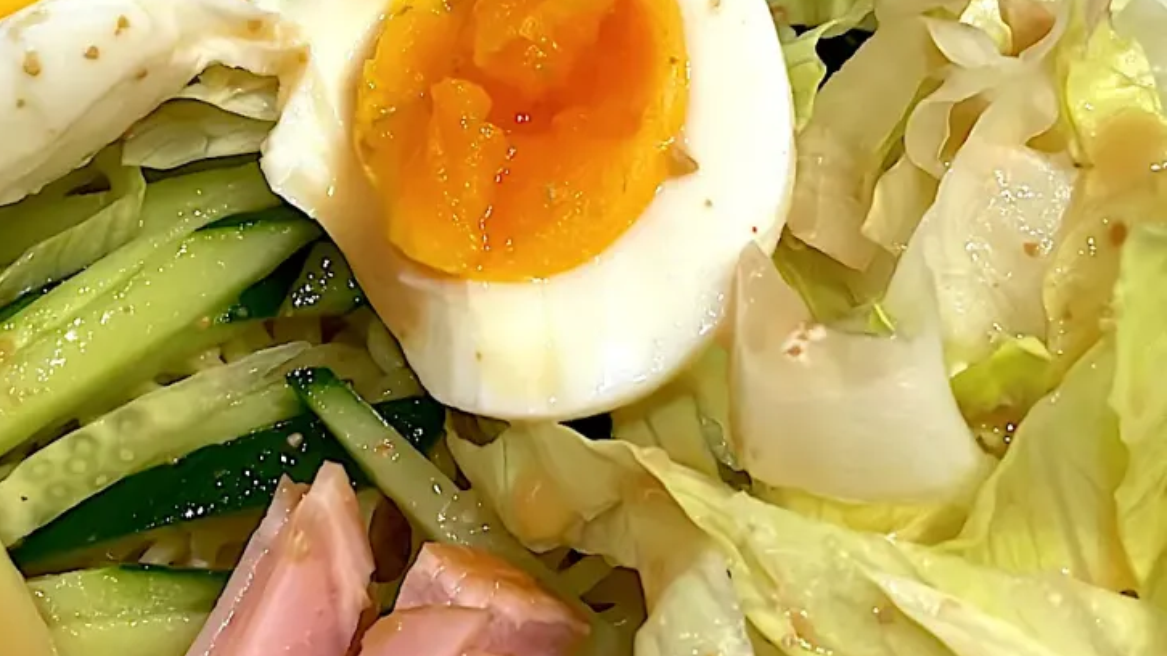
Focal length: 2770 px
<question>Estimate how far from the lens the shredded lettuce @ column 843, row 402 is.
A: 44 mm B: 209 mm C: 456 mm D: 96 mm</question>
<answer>B</answer>
